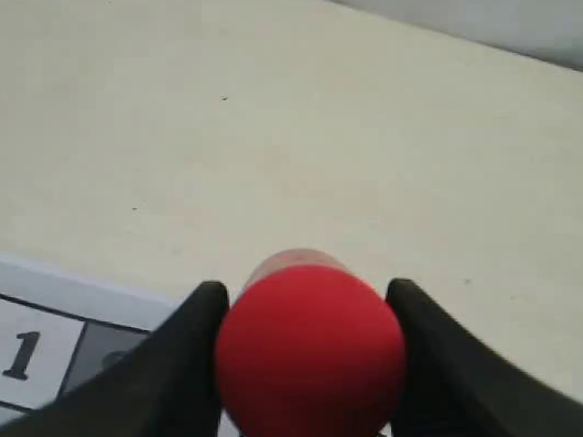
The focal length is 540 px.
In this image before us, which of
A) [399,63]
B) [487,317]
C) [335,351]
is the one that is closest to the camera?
[335,351]

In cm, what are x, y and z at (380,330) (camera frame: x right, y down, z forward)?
(1.5, 1.9, 9.5)

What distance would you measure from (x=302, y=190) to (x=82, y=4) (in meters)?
0.175

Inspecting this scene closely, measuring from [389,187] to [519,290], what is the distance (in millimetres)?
93

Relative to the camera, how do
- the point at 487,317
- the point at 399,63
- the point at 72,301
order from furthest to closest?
the point at 399,63
the point at 487,317
the point at 72,301

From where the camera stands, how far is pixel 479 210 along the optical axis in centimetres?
32.4

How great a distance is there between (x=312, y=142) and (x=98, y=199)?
0.125 m

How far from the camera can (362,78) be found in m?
0.338

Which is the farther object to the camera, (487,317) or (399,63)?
(399,63)

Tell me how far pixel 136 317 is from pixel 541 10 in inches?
11.56

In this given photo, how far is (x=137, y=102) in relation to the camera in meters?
0.313

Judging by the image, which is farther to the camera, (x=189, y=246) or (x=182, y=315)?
(x=189, y=246)

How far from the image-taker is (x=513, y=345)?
30.4 cm

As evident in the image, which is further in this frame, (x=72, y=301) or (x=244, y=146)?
(x=244, y=146)

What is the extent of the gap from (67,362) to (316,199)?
6.06 inches

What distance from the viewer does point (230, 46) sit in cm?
33.1

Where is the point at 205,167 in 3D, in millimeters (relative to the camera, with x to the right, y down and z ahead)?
(-49, -29, 308)

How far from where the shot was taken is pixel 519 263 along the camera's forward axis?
0.318m

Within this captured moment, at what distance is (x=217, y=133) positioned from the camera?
31.4 cm

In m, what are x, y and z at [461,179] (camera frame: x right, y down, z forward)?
(0.102, -0.023, 0.328)

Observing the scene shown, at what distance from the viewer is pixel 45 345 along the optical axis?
0.272 meters

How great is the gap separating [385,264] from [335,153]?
0.071m

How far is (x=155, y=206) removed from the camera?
298mm
